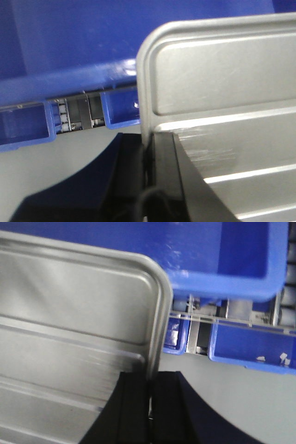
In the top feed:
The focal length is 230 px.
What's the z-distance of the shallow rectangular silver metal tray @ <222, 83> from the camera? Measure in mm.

approximately 125 mm

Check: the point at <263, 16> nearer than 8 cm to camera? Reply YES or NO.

NO

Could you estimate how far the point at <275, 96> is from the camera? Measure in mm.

approximately 134 mm

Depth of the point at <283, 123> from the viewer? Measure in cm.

approximately 13.9 cm

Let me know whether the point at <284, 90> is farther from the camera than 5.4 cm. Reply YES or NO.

YES

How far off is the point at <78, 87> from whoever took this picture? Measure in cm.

approximately 16.2 cm

